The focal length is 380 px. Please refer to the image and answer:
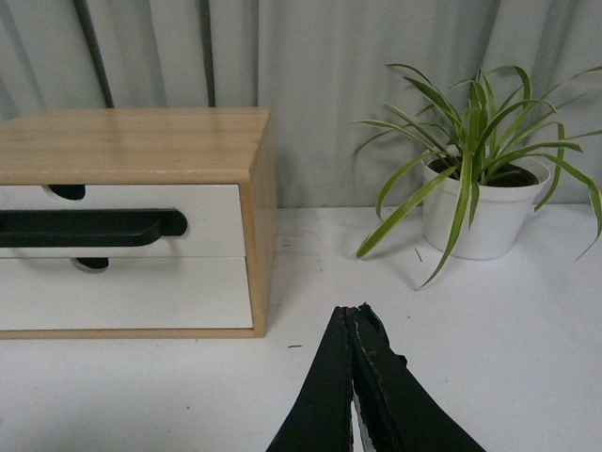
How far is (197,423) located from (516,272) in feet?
1.550

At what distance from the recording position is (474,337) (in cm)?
44.1

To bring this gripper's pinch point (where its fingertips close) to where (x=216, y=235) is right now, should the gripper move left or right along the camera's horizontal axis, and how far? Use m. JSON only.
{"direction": "left", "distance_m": 0.089}

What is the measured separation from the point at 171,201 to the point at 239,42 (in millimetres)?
319

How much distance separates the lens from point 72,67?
551 mm

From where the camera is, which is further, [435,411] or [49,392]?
[49,392]

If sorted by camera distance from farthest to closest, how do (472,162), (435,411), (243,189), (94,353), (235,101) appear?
(235,101)
(472,162)
(94,353)
(243,189)
(435,411)

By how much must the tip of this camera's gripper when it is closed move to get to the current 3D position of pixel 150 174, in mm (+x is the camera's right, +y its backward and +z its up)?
(-141, -230, 72)

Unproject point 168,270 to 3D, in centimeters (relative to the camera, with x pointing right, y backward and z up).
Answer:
(-13.6, -38.4, -4.1)

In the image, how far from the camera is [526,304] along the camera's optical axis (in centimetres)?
48.9

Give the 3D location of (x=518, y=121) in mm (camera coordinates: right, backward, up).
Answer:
(323, -552, 163)

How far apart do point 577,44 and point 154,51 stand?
0.623 metres

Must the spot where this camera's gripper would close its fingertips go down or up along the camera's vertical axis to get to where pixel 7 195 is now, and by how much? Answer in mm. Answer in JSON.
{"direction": "up", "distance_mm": 55}

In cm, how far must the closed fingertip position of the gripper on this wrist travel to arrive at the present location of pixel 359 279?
44.6

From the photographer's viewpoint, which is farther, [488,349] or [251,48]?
[251,48]

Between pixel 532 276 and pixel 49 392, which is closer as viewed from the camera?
pixel 49 392

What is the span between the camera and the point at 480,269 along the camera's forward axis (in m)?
0.552

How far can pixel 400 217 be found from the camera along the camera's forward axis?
50.9cm

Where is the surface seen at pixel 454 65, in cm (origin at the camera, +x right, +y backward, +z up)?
(23.9, -57.9, 25.7)

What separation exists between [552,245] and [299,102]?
1.551 feet

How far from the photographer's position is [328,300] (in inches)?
19.61

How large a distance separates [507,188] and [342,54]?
12.06 inches

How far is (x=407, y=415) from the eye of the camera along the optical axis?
0.063m

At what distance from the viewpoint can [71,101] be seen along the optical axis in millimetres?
587

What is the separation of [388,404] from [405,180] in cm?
64.8

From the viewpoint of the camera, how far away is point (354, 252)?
59.2 cm

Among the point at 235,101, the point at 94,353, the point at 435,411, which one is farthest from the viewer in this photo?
the point at 235,101
